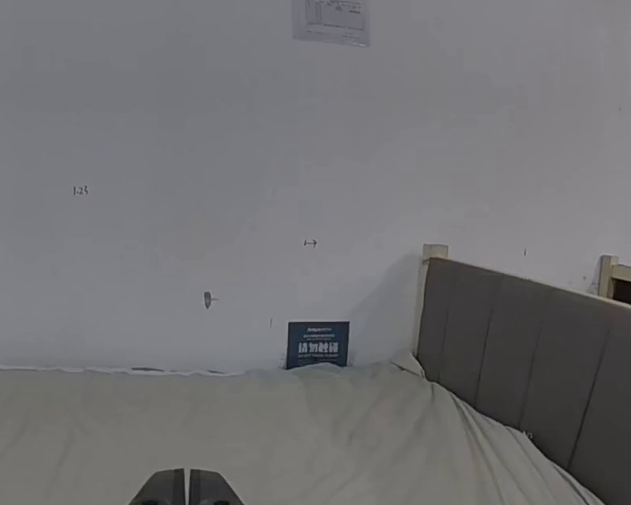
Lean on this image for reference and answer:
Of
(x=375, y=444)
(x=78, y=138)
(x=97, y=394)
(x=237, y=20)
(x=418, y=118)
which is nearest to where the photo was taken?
(x=375, y=444)

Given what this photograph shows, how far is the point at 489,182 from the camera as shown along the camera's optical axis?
4.508 feet

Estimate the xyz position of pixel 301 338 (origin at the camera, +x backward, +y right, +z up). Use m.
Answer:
(-1.249, -0.034, -0.238)

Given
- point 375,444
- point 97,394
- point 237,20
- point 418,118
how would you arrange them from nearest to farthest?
point 375,444 < point 97,394 < point 237,20 < point 418,118

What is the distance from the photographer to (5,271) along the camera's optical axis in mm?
1001

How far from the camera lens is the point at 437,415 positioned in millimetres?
879

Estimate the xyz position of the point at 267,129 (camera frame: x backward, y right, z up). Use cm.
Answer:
(-117.0, -11.7, 32.5)

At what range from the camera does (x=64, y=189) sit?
103.2 cm

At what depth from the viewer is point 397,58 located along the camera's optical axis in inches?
49.40

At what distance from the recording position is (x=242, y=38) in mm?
1127

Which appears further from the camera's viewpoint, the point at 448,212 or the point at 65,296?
the point at 448,212

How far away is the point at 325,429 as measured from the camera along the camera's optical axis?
2.719 feet

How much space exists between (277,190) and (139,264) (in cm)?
41.0

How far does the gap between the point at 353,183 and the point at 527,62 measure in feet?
2.57

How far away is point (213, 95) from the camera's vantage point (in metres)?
1.12

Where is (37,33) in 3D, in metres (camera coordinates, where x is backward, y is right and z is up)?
(-0.964, -0.701, 0.610)

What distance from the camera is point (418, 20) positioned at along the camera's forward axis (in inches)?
49.73

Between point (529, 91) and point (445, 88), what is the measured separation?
0.34 meters

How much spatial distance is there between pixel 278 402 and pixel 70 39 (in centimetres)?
105.4

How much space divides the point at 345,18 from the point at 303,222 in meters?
0.60

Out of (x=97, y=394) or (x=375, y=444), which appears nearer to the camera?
(x=375, y=444)

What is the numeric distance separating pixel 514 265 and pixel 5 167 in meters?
1.54

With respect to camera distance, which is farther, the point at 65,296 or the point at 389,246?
the point at 389,246
